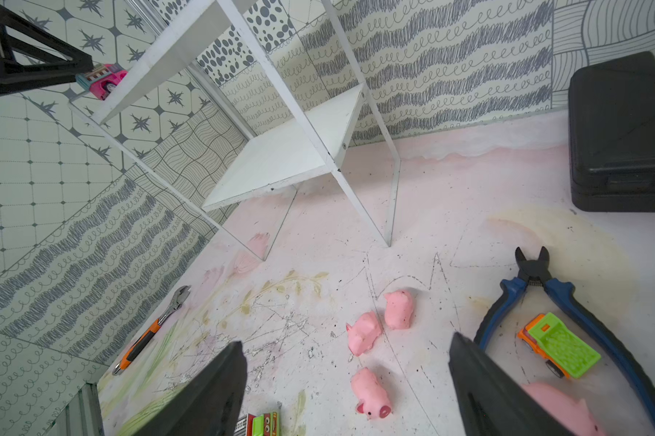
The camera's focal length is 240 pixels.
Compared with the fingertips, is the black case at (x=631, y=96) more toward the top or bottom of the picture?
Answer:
top
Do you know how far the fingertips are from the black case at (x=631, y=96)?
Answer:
38.0 cm
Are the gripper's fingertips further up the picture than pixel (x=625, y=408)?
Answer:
yes
